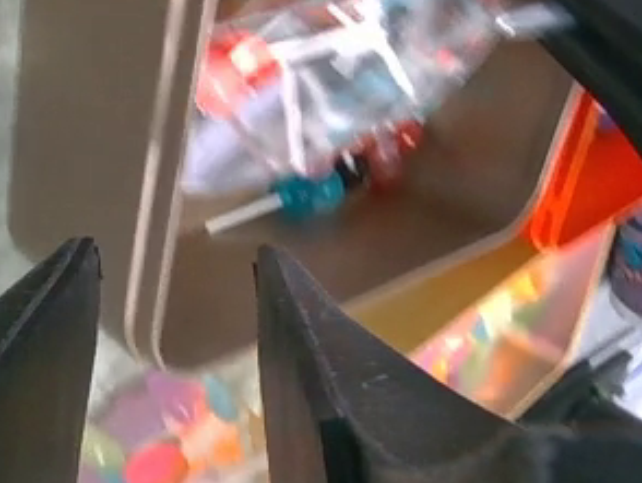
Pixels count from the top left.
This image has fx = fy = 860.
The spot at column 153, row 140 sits 16.8 cm from the camera.
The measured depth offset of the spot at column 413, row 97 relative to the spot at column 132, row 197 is 6.8 cm.
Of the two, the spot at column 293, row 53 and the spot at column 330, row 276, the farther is the spot at column 330, row 276.
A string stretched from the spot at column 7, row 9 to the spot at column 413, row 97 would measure 11.5 cm.
